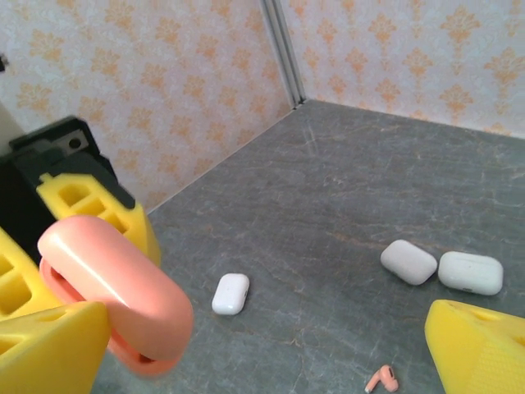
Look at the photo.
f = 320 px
> The earbud at 382,380 would end up on which side, left or right, if the picture were turned through 360°?
right
> If I flick the earbud at 382,380 sideways toward whichever left-or-right border of the image is closest, does it go right or left?
right
